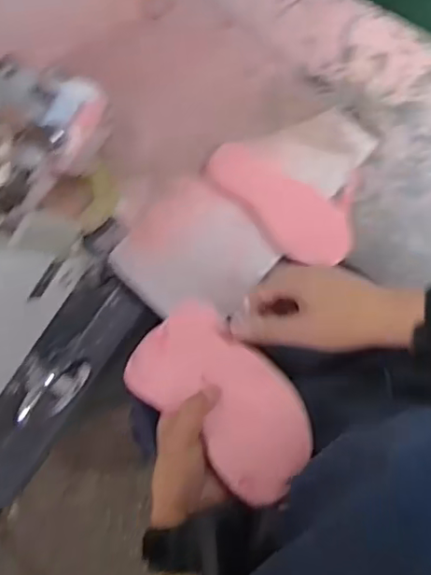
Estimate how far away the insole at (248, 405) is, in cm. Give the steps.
Opposite edges: (152, 330), (299, 473)
Actual span ≈ 17.4 cm
Span in pixels = √((299 - 152)² + (473 - 330)²) = 205 px
Focal length ≈ 580 px
Depth = focal length · actual span / span in pixels = 580 · 17.4 / 205 = 49.2 cm
